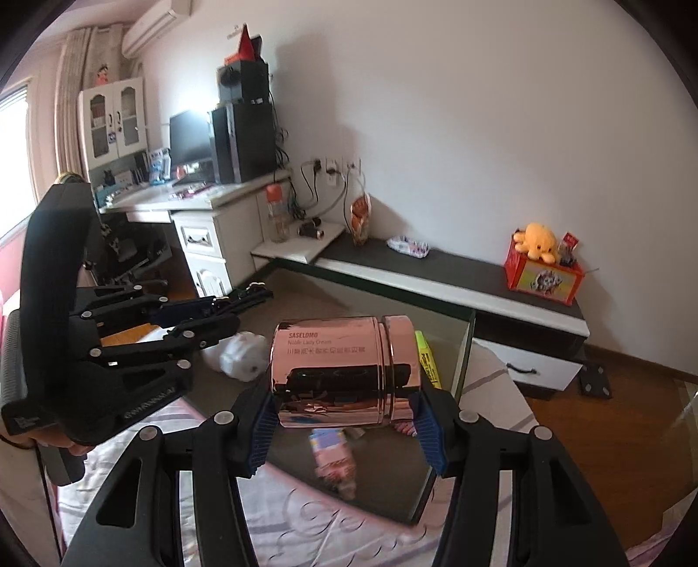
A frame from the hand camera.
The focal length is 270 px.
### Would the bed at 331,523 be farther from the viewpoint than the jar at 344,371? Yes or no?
yes

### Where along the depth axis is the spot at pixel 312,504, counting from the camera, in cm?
Roughly 17.3cm from the viewpoint.

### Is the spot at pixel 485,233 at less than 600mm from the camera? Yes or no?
no

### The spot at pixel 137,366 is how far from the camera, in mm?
The camera is 111mm from the spot at pixel 137,366.

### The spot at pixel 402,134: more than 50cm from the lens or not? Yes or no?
yes

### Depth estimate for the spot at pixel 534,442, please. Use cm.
I'd say 5.5cm.

